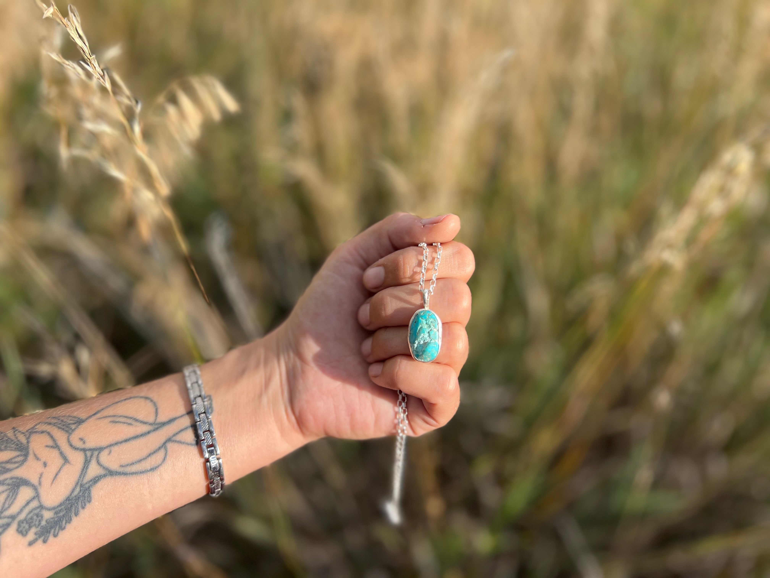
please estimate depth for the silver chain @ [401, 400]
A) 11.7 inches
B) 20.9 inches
A
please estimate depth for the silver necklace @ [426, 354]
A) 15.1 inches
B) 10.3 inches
B
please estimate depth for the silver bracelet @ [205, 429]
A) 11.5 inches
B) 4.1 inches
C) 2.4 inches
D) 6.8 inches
A
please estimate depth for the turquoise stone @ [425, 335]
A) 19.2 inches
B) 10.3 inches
B
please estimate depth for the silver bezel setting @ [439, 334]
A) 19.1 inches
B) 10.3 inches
B
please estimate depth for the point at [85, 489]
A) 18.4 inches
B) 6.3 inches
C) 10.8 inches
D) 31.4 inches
C
